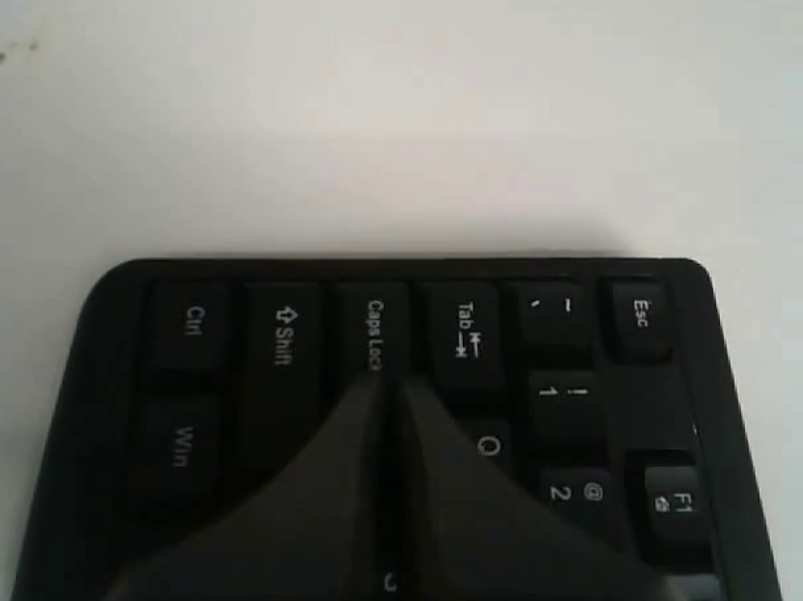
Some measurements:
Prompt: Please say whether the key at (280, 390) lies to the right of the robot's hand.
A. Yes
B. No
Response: B. No

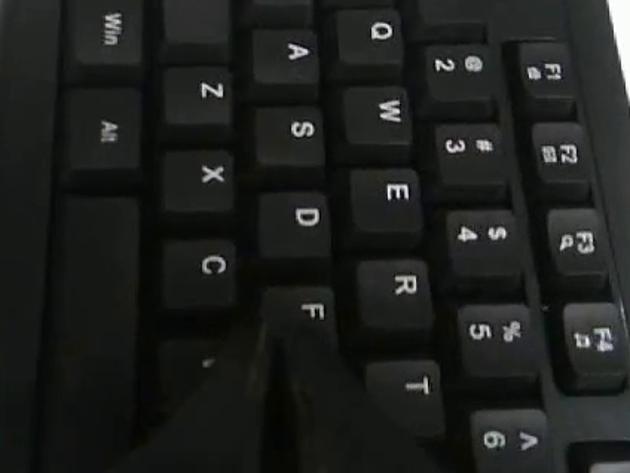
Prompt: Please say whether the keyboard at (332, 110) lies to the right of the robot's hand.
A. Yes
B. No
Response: A. Yes

